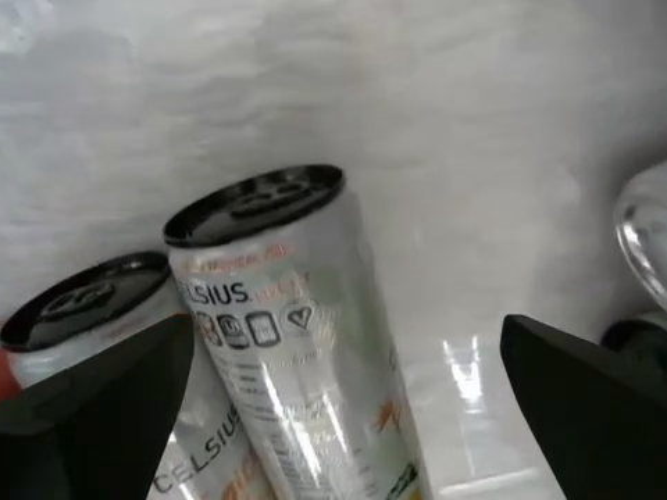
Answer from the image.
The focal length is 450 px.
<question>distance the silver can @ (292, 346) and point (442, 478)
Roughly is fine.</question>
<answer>15 cm.</answer>
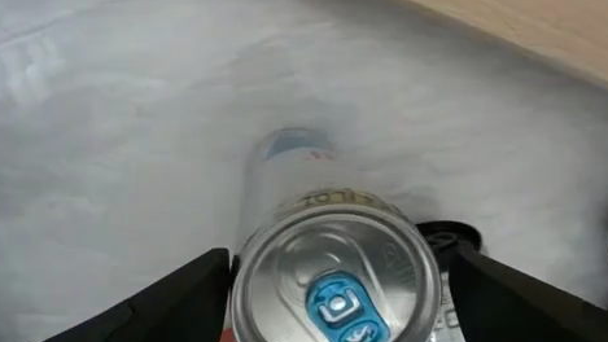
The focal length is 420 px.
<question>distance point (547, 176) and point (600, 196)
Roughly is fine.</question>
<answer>4 cm.</answer>
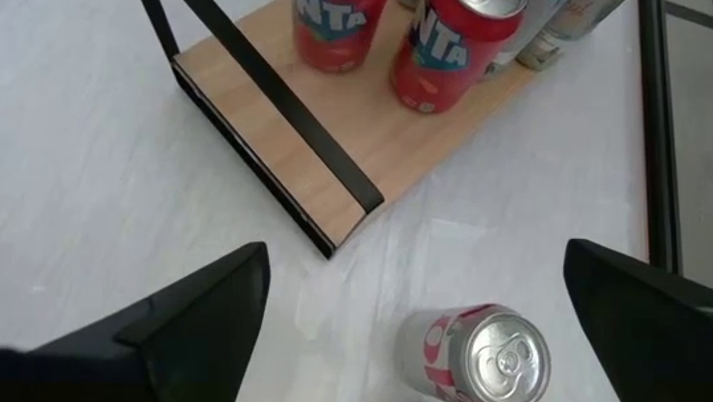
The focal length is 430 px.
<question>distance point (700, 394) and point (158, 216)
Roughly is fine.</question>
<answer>35 cm.</answer>
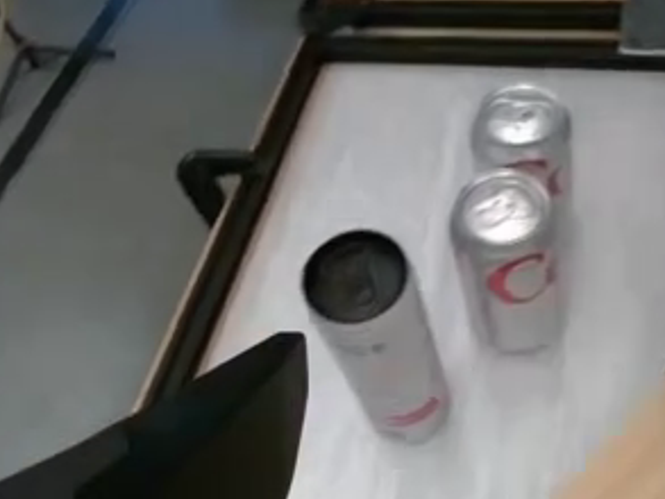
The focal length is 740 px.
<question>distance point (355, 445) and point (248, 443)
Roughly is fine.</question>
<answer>41 cm.</answer>
